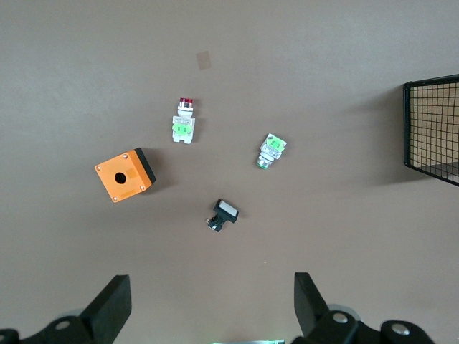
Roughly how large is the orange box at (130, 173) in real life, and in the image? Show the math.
Real size ≈ 8.9 cm
Endpoints: (104, 184), (149, 165)
Size in pixels = √((149 − 104)² + (184 − 165)²) = 49 px
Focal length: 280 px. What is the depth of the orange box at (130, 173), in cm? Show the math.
Distance from the camera = focal length × real size ÷ size in pixels = 280 × 8.9 ÷ 49 = 50.9 cm
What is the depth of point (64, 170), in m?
0.574
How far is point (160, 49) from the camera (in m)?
0.506
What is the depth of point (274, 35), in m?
0.492
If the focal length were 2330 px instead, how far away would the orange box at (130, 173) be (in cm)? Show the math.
Distance from the camera = focal length × real size ÷ size in pixels = 2330 × 8.9 ÷ 49 = 423.2 cm
